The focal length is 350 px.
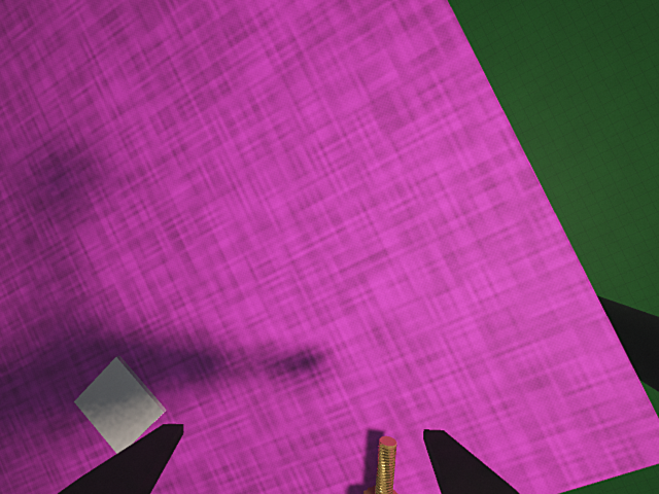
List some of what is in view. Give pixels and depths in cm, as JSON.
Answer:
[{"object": "tile", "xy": [119, 404], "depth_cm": 28.3}, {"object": "bolt", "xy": [385, 467], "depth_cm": 23.0}]

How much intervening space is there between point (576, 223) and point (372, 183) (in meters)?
0.768

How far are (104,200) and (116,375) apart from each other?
139 millimetres

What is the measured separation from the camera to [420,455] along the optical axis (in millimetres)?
245

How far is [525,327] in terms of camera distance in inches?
8.96

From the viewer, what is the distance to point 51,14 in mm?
278

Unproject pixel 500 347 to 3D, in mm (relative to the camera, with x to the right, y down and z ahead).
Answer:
(112, 66, 231)

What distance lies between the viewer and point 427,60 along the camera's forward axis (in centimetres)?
22.9

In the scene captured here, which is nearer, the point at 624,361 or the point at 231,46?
the point at 624,361

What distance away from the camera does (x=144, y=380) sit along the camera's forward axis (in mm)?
282

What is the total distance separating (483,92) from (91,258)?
0.314m

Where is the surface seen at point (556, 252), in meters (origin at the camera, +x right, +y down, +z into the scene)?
(0.142, 0.004, 0.222)

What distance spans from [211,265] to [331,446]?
0.159m

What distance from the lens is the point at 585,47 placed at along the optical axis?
0.774 meters

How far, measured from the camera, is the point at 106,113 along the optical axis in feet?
0.899

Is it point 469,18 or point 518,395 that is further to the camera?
point 469,18

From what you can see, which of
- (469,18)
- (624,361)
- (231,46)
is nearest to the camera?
(624,361)

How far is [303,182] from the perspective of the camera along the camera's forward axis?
24.9 centimetres
